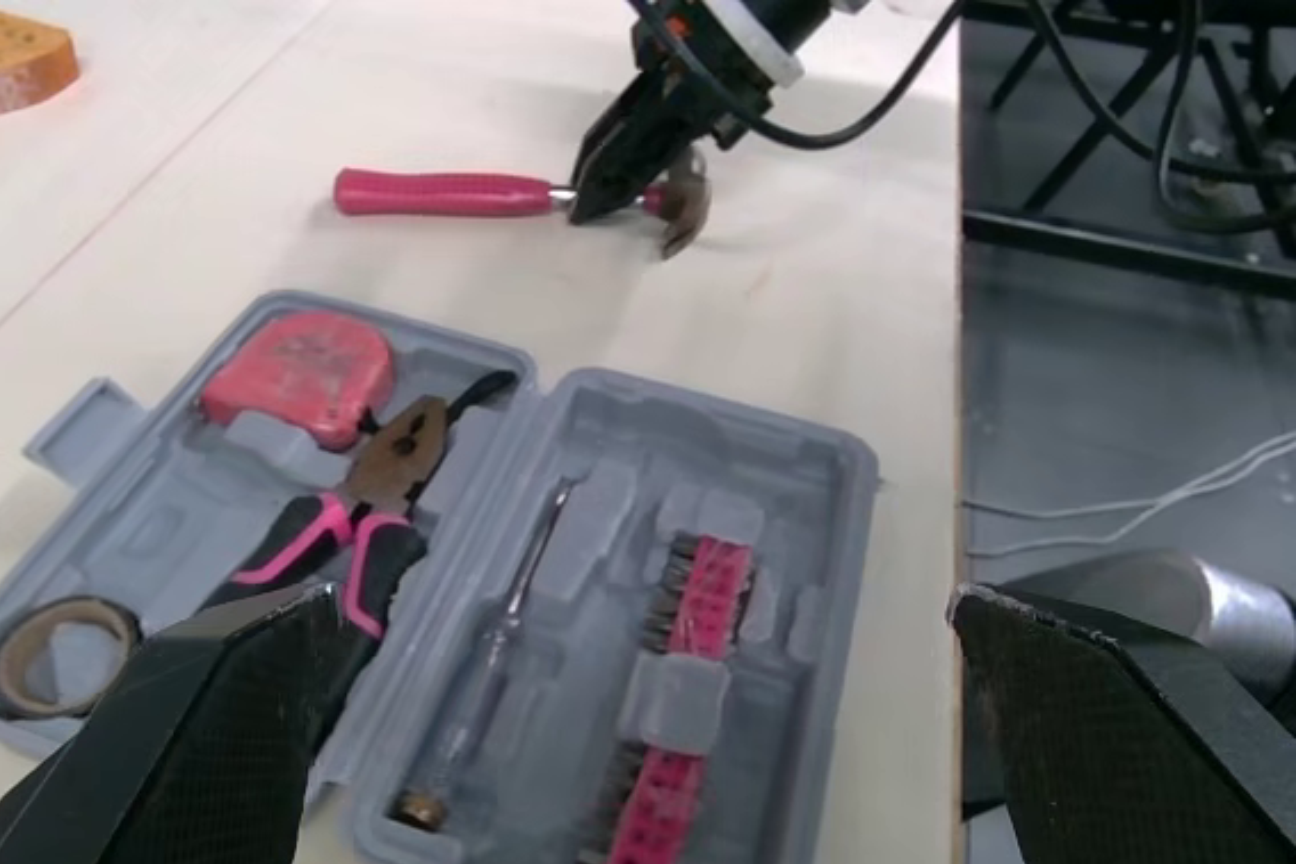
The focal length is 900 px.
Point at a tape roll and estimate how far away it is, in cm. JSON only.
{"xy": [30, 637], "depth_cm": 26.5}
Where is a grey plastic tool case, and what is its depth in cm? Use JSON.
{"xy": [183, 491], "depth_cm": 30.1}
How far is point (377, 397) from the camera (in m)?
0.33
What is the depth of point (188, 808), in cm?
6.4
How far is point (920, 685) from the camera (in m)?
0.28
